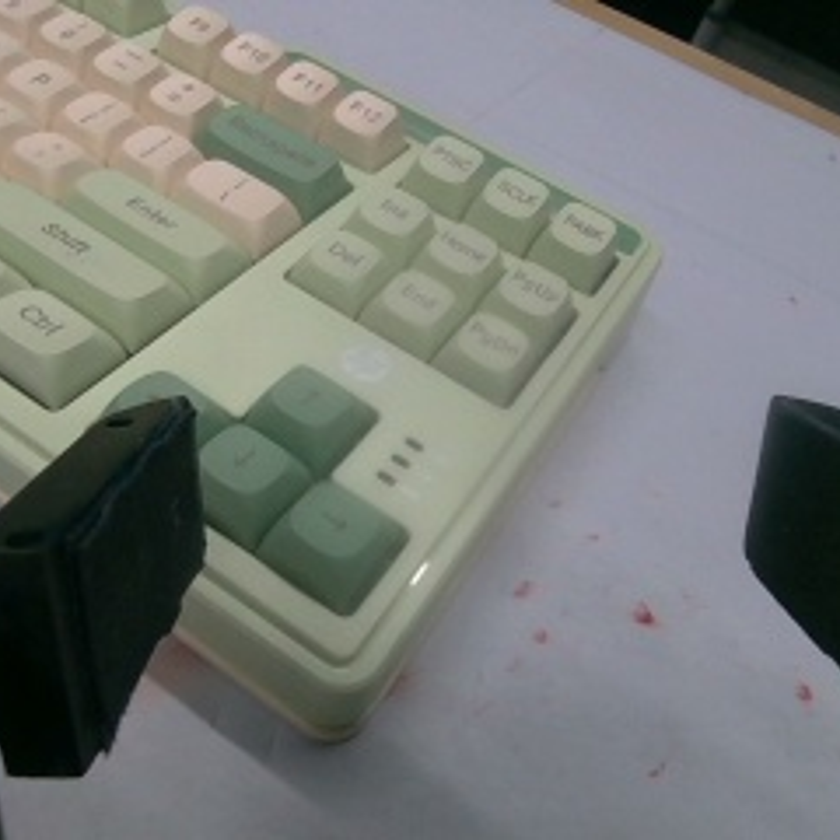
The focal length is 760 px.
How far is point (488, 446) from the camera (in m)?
0.15
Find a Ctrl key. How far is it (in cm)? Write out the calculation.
Pixel: (36, 341)
Edge pixels: (17, 386), (73, 310)
Size in the image = √((73 − 17)² + (386 − 310)²) = 94 px
True size ≈ 1.7 cm
Depth = focal length × true size / size in the image = 760 × 1.7 / 94 = 13.7 cm
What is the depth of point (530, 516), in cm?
17.4
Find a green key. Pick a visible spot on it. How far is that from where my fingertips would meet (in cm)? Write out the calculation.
Where the fingertips would meet: at (475, 464), depth ≈ 11.2 cm
Green key: at (243, 138), depth ≈ 18.5 cm
Ahead = object depth − fingertip depth = 18.5 − 11.2 = 7.3 cm
Right of the fingertips ≈ -5.1 cm
Down from the fingertips ≈ -7.5 cm
Distance = √(ahead² + right² + down²) = √(7.3² + (-5.1)² + (-7.5)²) = 11.6 cm
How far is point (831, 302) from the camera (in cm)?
26.9
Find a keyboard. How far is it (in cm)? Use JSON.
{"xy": [68, 211], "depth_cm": 16.6}
